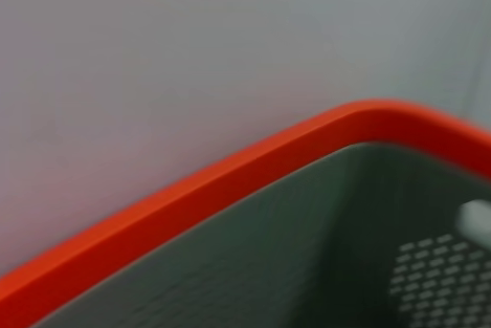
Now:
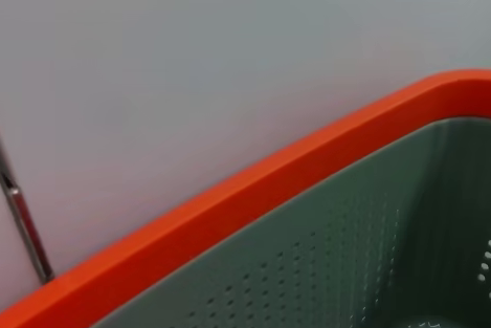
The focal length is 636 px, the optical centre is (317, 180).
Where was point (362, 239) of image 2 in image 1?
[286, 253]
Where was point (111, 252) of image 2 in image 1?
[46, 261]
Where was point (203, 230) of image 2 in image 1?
[135, 241]
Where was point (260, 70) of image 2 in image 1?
[193, 93]
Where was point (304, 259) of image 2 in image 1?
[231, 271]
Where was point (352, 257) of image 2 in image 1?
[276, 270]
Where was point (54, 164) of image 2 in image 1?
out of view
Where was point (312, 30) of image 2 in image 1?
[243, 59]
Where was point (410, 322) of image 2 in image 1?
out of view
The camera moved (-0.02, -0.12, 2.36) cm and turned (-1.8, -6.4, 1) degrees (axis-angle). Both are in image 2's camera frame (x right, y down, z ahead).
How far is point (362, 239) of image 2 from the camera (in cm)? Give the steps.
Same point in image 1: (286, 253)
Lens distortion: small
Without the rotation = (286, 253) rotated by (1.8, 6.4, -1) degrees = (358, 233)
Shift in y = 233 - 239 = -6 px, too small to triangulate
Depth by eye ≈ 33.9 cm
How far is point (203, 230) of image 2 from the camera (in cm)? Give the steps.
Same point in image 1: (135, 241)
Lens distortion: small
Without the rotation = (135, 241) rotated by (1.8, 6.4, -1) degrees = (211, 222)
Shift in x = 211 - 203 = 8 px, too small to triangulate
Depth by eye ≈ 24.8 cm
